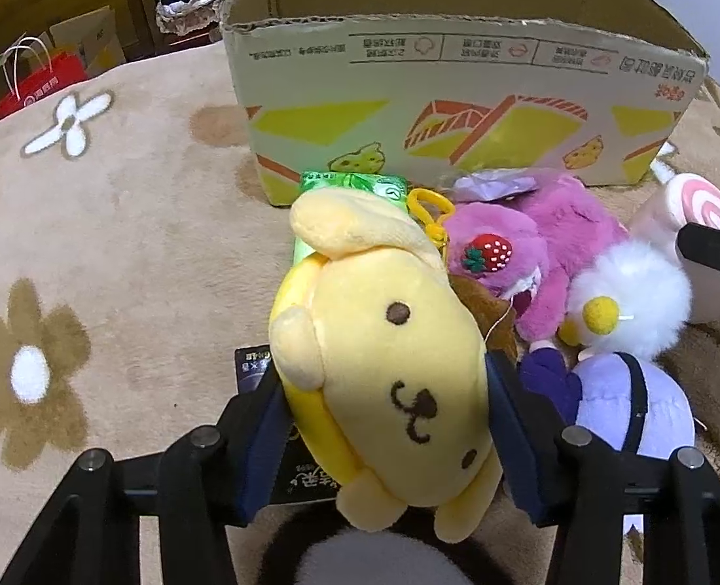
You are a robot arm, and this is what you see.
Order the yellow dog plush at (383, 370) and pixel (220, 181) by distance to the camera: which is closest?

the yellow dog plush at (383, 370)

How far off is pixel (347, 336) from whoever took this picture?

roughly 98 mm

Which is the far one, pixel (591, 224) or pixel (392, 270)?

pixel (591, 224)

What's the distance between the yellow dog plush at (383, 370) and pixel (469, 59)?

roughly 122 mm

